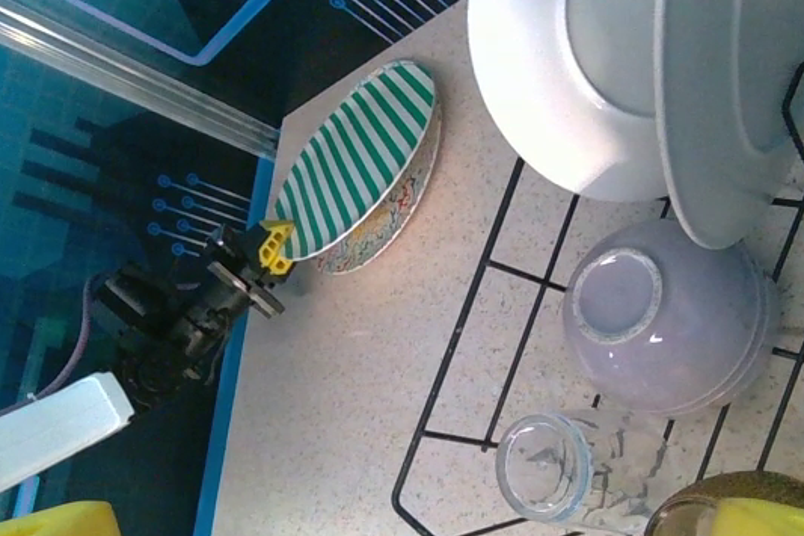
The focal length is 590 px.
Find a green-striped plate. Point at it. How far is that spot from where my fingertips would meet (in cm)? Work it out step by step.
Where the fingertips would meet: pixel (412, 530), depth ≈ 9.3 cm
Green-striped plate: pixel (359, 153), depth ≈ 66.4 cm
Ahead = object depth - fingertip depth = 66.4 - 9.3 = 57.1 cm
Right of the fingertips ≈ -5.1 cm
Down from the fingertips ≈ -21.2 cm
Distance = √(ahead² + right² + down²) = √(57.1² + (-5.1)² + (-21.2)²) = 61.1 cm
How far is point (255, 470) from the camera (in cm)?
71.8
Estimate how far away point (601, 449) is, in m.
0.304
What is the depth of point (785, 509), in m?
0.084
